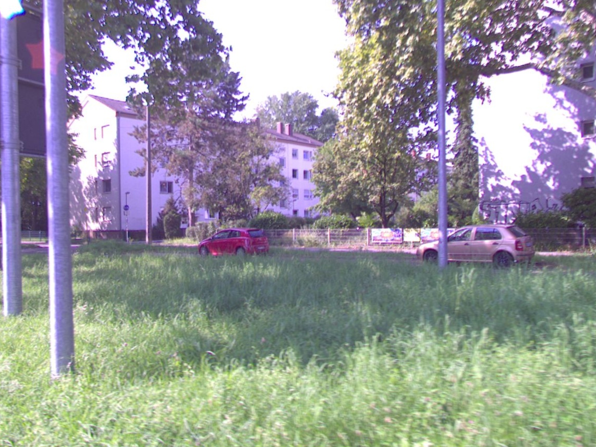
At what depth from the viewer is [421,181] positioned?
96.0 ft

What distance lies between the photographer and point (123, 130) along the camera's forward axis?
52.1 m

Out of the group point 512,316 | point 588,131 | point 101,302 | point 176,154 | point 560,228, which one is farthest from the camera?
point 176,154

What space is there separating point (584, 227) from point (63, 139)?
81.4 feet

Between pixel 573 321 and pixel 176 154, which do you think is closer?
pixel 573 321

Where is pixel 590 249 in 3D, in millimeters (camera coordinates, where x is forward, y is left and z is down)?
(22246, -11946, 1040)

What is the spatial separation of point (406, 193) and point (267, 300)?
76.5 feet

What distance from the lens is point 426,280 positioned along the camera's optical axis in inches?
320

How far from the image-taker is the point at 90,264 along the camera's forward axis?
14533 mm

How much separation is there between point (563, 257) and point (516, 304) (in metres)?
15.3

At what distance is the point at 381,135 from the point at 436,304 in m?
17.1

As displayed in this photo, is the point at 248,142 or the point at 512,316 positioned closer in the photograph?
the point at 512,316

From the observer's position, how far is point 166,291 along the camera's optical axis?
805cm

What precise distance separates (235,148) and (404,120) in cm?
1291

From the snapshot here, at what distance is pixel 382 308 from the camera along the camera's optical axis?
6.65m

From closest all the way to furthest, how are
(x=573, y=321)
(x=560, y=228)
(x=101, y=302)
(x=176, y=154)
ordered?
1. (x=573, y=321)
2. (x=101, y=302)
3. (x=560, y=228)
4. (x=176, y=154)

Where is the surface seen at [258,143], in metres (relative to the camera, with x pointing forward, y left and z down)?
(36.83, 2.85, -5.50)

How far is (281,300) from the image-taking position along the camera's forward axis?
645 centimetres

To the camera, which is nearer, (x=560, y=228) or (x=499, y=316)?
(x=499, y=316)

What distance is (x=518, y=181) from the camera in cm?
2881

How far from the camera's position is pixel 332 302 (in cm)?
609

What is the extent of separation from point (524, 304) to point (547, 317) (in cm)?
24

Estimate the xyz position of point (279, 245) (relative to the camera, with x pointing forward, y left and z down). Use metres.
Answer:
(31.97, 1.16, 1.34)
